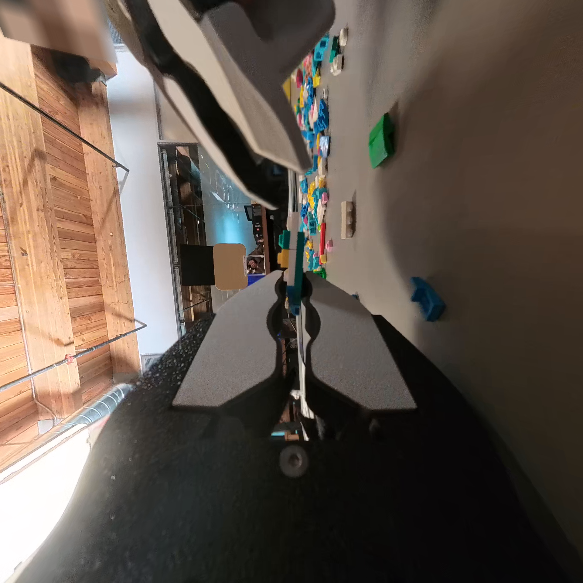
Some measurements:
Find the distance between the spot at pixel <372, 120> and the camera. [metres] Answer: 0.124 meters
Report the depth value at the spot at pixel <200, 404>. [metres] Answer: 0.064 meters
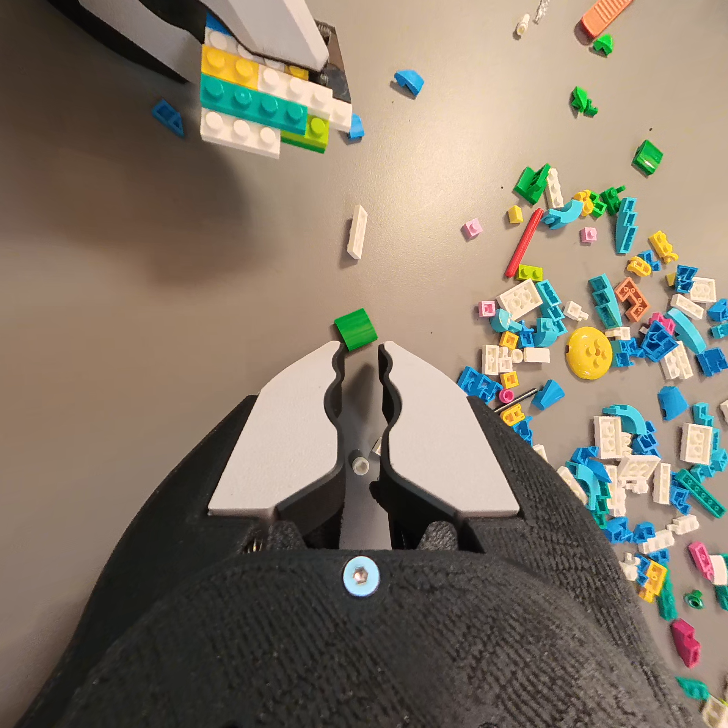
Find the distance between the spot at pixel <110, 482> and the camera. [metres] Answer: 0.122 meters
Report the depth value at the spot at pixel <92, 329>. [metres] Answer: 0.124 meters
